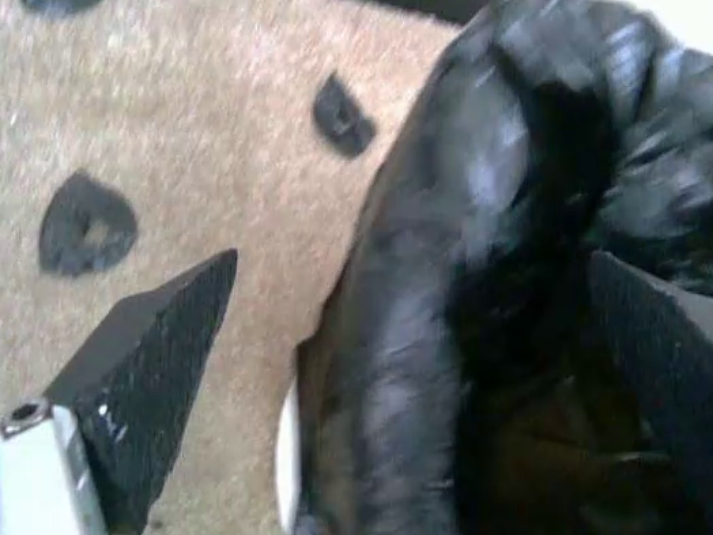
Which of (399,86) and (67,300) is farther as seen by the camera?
(399,86)

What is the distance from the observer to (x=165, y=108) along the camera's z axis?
1.299 ft

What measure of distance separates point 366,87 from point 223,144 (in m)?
0.16

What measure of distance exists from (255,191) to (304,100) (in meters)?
0.09

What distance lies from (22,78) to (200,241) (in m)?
0.16

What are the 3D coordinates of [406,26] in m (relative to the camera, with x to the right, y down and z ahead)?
(0.058, -0.210, 0.511)

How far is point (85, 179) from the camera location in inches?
13.92

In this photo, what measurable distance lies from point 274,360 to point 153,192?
145 millimetres

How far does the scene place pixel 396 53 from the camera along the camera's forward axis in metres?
0.50

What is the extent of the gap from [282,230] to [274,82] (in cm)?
11.4

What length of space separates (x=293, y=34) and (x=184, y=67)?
0.11 m

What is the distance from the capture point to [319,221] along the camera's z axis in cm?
43.2

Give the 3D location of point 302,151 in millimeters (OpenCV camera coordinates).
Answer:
(-52, -85, 440)

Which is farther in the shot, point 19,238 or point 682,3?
point 682,3

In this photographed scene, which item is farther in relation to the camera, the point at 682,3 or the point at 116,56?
the point at 682,3

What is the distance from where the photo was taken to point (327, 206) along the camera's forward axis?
438 millimetres

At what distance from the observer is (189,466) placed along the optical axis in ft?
1.09

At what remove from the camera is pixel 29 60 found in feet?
1.17

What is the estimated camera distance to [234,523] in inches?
13.22

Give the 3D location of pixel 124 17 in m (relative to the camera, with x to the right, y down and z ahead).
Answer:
(-0.204, -0.165, 0.397)

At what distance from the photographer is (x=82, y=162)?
35.6cm
